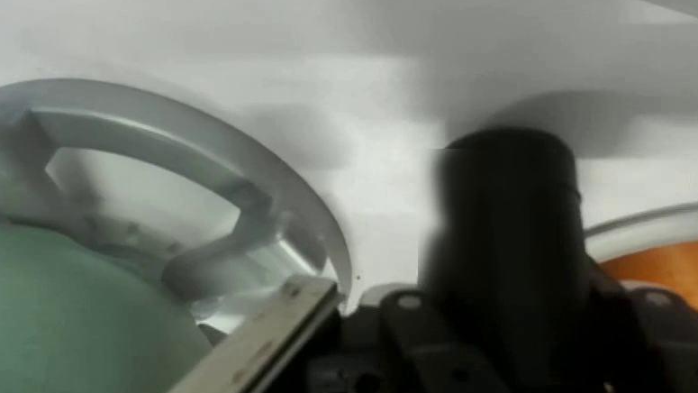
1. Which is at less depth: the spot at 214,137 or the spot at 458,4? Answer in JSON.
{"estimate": "spot at 458,4"}
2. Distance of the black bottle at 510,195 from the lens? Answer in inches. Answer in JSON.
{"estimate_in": 5.3}
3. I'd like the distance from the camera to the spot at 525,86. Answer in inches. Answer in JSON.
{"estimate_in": 5.5}
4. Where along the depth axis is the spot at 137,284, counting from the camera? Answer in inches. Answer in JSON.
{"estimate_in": 6.5}
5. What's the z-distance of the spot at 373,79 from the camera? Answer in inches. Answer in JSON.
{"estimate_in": 5.8}
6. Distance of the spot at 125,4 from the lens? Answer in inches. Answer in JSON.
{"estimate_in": 5.8}
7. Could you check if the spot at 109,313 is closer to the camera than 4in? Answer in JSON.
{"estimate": false}
